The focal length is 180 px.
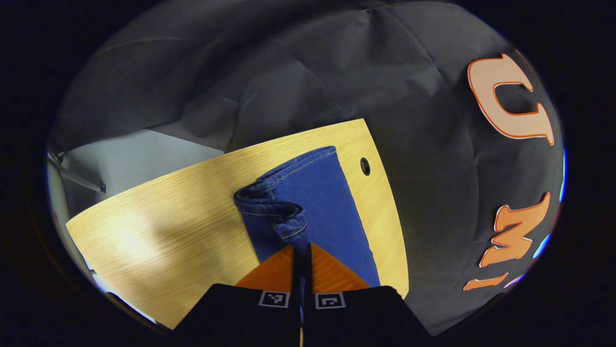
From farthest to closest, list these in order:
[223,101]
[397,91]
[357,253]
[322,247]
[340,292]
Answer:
1. [223,101]
2. [397,91]
3. [357,253]
4. [322,247]
5. [340,292]

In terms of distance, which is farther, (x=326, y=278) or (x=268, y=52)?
(x=268, y=52)

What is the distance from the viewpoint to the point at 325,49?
450 millimetres

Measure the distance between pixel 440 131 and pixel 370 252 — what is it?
1.545 ft

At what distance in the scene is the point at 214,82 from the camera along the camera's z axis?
21.63 inches

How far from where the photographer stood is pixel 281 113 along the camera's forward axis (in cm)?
71.4

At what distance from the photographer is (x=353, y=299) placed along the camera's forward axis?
0.194 feet

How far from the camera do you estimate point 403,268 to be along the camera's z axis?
666 millimetres

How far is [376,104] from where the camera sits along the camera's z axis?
0.540 meters

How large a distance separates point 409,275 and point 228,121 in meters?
1.447

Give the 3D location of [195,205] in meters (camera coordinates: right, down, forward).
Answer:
(-0.134, 0.044, 0.171)

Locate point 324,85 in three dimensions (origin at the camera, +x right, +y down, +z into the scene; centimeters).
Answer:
(6.3, -37.9, 57.5)

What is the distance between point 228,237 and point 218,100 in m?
0.766

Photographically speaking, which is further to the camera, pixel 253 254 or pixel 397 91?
pixel 397 91

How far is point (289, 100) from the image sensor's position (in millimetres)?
658

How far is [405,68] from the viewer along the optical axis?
0.388 metres

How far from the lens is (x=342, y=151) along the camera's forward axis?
0.440 metres

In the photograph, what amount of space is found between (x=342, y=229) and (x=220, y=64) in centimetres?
71.0

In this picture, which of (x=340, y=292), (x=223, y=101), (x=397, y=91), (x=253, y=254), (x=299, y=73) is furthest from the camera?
(x=223, y=101)

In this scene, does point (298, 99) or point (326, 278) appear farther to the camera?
point (298, 99)

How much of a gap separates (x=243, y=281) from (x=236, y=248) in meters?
0.135

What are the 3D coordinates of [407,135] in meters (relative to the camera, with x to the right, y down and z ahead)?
(0.346, -0.146, 0.514)

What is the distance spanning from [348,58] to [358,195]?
512 millimetres
